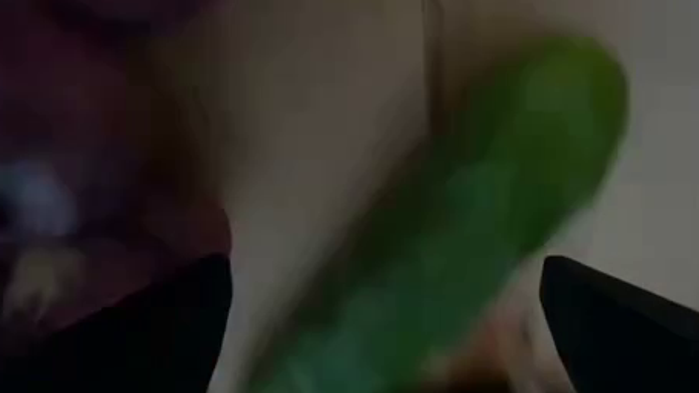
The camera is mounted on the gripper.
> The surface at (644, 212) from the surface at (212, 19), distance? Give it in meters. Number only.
0.135
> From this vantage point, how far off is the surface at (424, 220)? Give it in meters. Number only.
0.134
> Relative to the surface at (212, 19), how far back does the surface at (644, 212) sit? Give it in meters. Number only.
0.035
